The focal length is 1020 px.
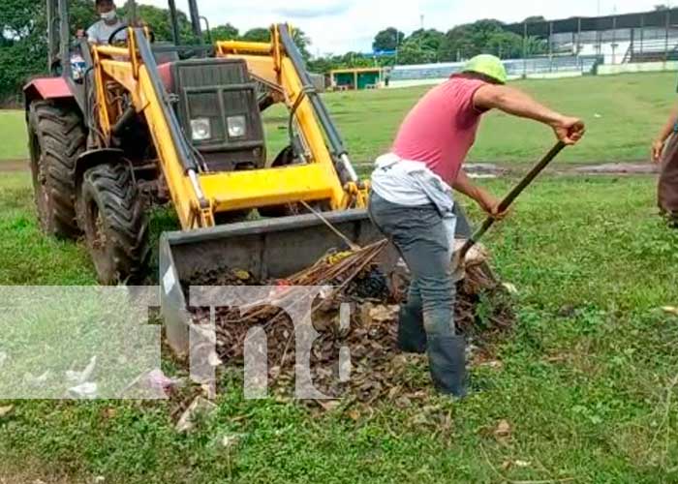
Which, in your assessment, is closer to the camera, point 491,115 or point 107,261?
point 107,261

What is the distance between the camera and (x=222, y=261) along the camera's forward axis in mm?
6316

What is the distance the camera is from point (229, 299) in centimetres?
600

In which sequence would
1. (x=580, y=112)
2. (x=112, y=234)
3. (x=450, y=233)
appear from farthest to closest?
(x=580, y=112)
(x=112, y=234)
(x=450, y=233)

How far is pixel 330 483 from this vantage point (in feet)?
14.3

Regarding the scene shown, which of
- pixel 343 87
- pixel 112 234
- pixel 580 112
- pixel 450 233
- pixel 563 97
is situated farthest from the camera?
pixel 343 87

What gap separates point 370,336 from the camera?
5816 millimetres

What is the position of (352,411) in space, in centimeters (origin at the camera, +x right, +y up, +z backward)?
(6, -84, -504)

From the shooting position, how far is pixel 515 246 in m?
8.48

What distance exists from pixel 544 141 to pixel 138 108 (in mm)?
12968

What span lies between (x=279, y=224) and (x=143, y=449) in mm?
2083

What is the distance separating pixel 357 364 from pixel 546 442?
4.15 feet

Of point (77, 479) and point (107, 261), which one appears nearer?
point (77, 479)

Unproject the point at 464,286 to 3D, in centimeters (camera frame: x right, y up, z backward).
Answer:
(75, -26, -607)

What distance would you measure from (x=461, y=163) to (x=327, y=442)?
1639 mm

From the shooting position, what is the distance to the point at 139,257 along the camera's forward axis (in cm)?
705

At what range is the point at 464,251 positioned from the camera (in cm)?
580

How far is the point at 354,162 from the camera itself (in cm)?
1634

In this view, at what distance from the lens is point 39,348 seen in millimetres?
6121

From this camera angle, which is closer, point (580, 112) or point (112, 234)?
point (112, 234)

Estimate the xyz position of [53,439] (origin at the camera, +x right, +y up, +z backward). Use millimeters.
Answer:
(-1357, -942, -4852)

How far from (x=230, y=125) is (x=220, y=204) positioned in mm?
1021

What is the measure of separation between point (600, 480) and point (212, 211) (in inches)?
123
